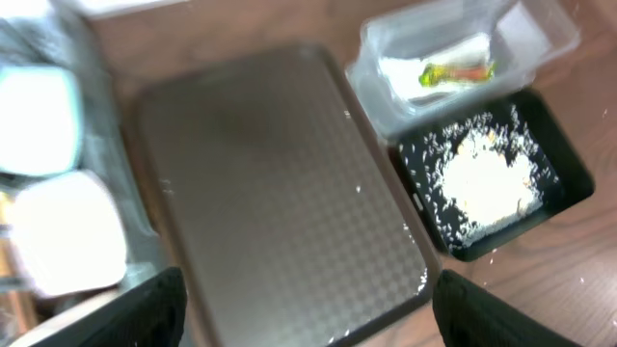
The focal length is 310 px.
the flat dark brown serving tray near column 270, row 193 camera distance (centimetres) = 40.6
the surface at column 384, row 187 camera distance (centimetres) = 43.4
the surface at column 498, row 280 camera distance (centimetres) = 43.0
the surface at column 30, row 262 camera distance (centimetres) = 26.0
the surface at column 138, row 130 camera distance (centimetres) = 39.7
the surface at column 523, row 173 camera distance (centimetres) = 47.8
